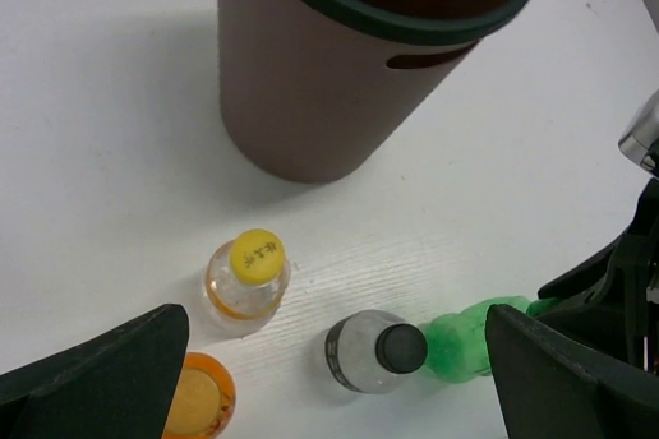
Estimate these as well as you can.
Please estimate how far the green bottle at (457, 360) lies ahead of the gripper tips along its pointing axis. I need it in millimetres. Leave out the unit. 103
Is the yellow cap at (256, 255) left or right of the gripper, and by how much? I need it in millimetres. 51 left
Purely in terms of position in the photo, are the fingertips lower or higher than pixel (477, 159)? lower
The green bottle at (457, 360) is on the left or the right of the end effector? right
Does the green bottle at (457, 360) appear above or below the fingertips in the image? below
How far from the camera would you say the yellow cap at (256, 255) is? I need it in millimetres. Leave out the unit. 289
